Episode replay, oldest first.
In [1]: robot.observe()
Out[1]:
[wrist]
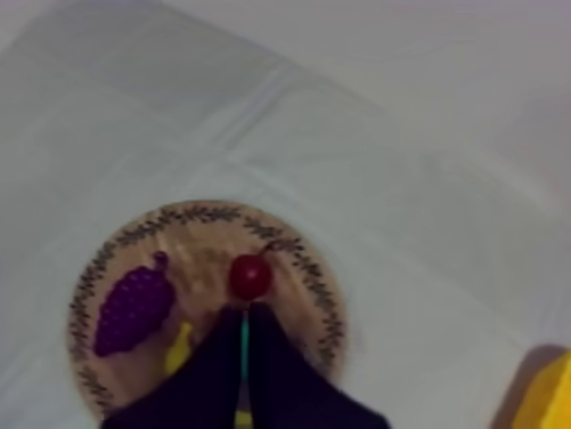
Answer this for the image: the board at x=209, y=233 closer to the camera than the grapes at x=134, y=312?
No.

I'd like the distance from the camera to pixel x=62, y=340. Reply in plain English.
Seen from the camera, pixel x=62, y=340 lies at a depth of 17.4 in.

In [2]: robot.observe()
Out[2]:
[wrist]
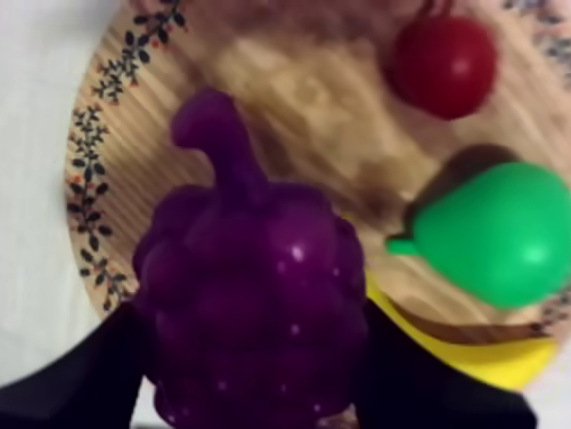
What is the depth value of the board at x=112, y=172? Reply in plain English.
The estimated depth of the board at x=112, y=172 from the camera is 8.1 in.

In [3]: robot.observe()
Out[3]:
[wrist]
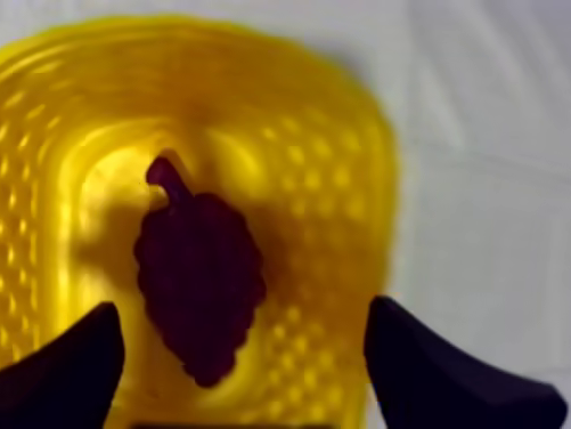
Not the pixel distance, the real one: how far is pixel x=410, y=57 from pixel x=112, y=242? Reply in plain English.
Measured in 3D, the distance from pixel x=410, y=57 to pixel x=112, y=242 is 8.6 in.

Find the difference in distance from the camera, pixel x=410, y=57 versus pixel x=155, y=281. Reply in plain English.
The camera's distance to pixel x=410, y=57 is greater than its distance to pixel x=155, y=281 by 2.7 in.

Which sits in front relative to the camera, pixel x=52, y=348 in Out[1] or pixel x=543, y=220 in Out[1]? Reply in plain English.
Between pixel x=52, y=348 in Out[1] and pixel x=543, y=220 in Out[1], the one that comes first in depth is pixel x=52, y=348 in Out[1].

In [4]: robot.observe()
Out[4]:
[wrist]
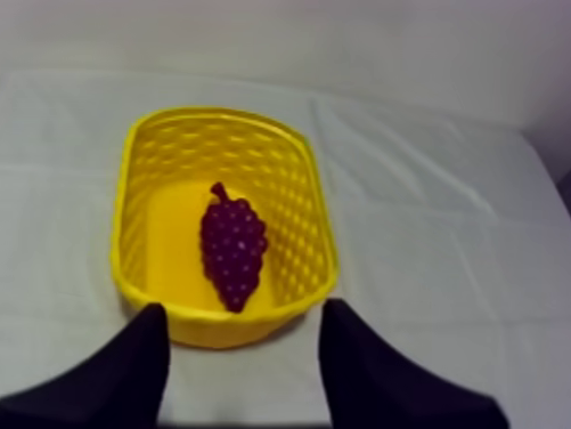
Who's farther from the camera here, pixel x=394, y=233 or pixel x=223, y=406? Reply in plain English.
Of pixel x=394, y=233 and pixel x=223, y=406, the more remote from the camera is pixel x=394, y=233.

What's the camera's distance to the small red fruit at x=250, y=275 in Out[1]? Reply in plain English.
The small red fruit at x=250, y=275 in Out[1] is at a depth of 17.6 in.

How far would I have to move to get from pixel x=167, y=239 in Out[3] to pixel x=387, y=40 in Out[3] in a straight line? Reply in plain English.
Straight-line distance, pixel x=167, y=239 in Out[3] to pixel x=387, y=40 in Out[3]: 7.3 in.

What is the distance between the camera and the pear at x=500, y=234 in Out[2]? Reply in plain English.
The scene depth at the pear at x=500, y=234 in Out[2] is 6.2 in.

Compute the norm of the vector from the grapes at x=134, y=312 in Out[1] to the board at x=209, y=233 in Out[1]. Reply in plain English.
As the crow flies, the grapes at x=134, y=312 in Out[1] to the board at x=209, y=233 in Out[1] is 5.1 in.

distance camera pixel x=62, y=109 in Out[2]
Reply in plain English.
The distance between the camera and pixel x=62, y=109 in Out[2] comes out to 8.2 in.

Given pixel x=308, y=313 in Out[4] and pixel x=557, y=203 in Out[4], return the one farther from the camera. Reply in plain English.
Checking pixel x=308, y=313 in Out[4] against pixel x=557, y=203 in Out[4], the farther from the camera turns out to be pixel x=557, y=203 in Out[4].

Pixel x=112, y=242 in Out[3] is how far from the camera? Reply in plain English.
The depth of pixel x=112, y=242 in Out[3] is 8.9 in.

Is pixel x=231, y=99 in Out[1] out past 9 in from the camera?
Yes.

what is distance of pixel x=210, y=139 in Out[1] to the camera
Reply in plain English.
Pixel x=210, y=139 in Out[1] is at a depth of 22.3 in.

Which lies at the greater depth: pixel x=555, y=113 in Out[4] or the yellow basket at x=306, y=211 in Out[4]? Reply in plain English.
Depth comparison of pixel x=555, y=113 in Out[4] and the yellow basket at x=306, y=211 in Out[4]: the farther is pixel x=555, y=113 in Out[4].

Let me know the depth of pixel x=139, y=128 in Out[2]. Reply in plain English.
The distance from the camera to pixel x=139, y=128 in Out[2] is 7.9 in.

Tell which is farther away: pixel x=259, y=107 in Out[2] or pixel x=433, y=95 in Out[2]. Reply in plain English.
Measured from the camera, the farther of pixel x=259, y=107 in Out[2] and pixel x=433, y=95 in Out[2] is pixel x=259, y=107 in Out[2].

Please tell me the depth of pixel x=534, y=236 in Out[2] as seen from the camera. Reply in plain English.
Pixel x=534, y=236 in Out[2] sits 6.0 in from the camera.

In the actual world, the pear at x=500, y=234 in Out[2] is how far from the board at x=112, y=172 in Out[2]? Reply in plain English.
The segment joining the pear at x=500, y=234 in Out[2] and the board at x=112, y=172 in Out[2] has a length of 7.0 in.

